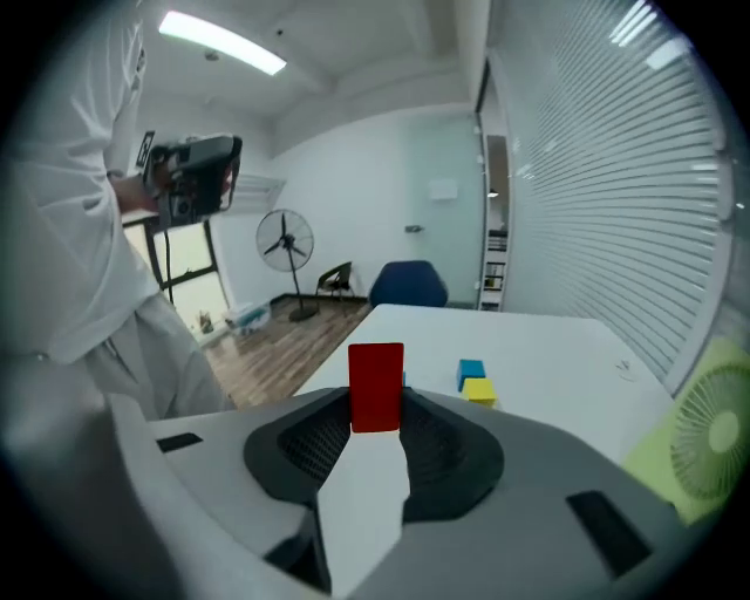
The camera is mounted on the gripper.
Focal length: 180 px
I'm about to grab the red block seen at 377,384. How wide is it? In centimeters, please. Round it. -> Around 3 centimeters.
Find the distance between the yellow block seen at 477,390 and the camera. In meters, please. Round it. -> Around 0.16 meters.
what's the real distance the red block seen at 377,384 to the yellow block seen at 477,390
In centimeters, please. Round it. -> Around 13 centimeters.
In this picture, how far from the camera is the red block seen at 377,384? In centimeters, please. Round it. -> Around 10 centimeters.
